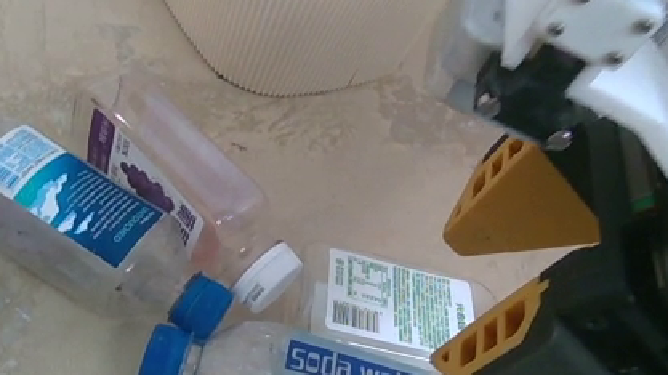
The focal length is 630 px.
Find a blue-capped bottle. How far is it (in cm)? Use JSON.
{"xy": [101, 244], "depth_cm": 30.1}
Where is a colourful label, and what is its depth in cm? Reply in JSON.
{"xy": [29, 169], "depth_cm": 30.9}
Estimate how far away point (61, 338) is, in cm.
32.1
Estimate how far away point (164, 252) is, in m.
0.317
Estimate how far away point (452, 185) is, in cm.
50.0
